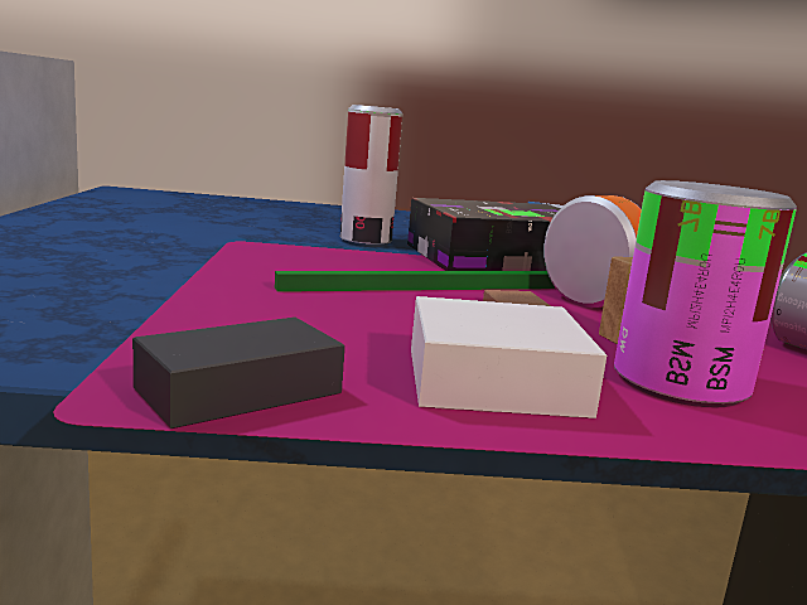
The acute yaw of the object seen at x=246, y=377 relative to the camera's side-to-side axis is 38 degrees.
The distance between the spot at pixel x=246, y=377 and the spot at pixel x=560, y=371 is 15 cm.
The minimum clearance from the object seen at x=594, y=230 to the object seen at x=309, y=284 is 1 cm.
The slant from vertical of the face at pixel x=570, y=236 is 0 degrees.
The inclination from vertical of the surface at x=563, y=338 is 90 degrees.
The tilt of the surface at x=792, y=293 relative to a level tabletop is 75 degrees.
